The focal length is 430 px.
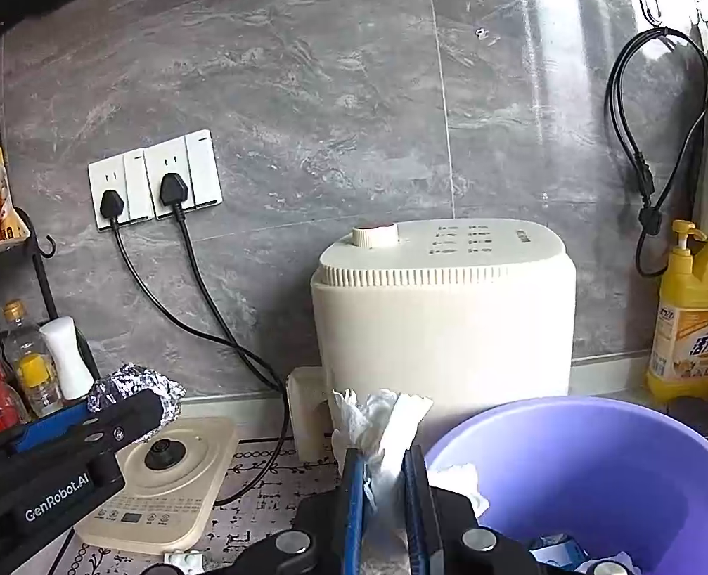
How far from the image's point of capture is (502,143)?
45.3cm

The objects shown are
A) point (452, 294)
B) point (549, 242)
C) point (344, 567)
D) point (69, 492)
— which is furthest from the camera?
point (549, 242)

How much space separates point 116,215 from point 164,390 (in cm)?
37.4

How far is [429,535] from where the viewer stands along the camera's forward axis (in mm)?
69

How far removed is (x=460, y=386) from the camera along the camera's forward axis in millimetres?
274

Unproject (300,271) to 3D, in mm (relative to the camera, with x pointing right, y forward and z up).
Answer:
(-63, 506, 19)

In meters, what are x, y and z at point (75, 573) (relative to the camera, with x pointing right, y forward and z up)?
(-0.311, 0.317, -0.291)

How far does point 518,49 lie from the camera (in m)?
0.42

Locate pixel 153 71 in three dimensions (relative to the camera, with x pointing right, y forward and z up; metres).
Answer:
(-0.241, 0.436, 0.268)

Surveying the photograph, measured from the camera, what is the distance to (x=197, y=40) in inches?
16.77

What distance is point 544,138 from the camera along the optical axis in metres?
0.45

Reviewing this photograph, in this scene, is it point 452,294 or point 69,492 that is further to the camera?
point 452,294

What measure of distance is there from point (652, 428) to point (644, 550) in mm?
96

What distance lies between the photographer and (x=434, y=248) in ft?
1.04

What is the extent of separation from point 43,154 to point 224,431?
1.507ft

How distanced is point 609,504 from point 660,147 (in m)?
0.44

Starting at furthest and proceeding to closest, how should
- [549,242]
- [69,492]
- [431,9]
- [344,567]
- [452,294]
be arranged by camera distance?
[431,9], [549,242], [452,294], [69,492], [344,567]

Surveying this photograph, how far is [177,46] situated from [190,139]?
124mm

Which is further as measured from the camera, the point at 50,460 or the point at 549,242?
the point at 549,242

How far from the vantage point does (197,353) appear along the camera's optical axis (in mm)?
541

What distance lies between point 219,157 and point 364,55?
198 millimetres

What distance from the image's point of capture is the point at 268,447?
520 millimetres
